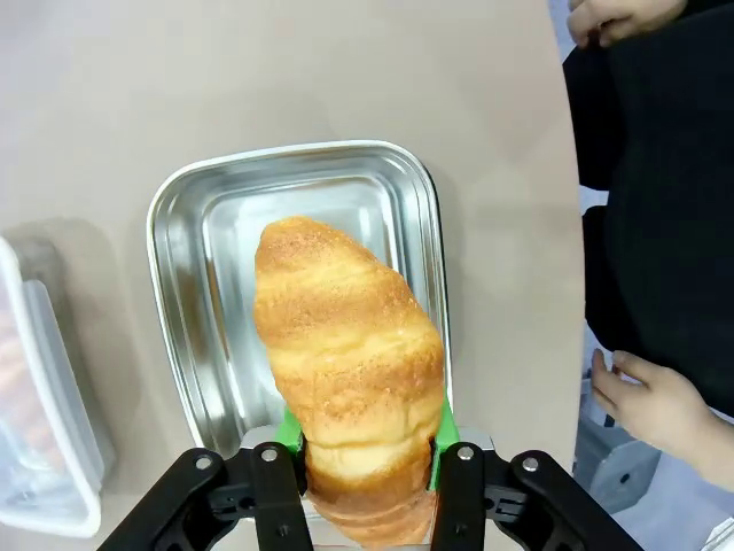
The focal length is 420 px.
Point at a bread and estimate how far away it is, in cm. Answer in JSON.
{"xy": [344, 344], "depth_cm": 10.6}
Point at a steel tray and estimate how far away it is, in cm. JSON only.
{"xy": [184, 299], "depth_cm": 18.5}
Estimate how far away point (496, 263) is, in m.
0.241
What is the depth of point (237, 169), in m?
0.171
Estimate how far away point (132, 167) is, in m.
0.205
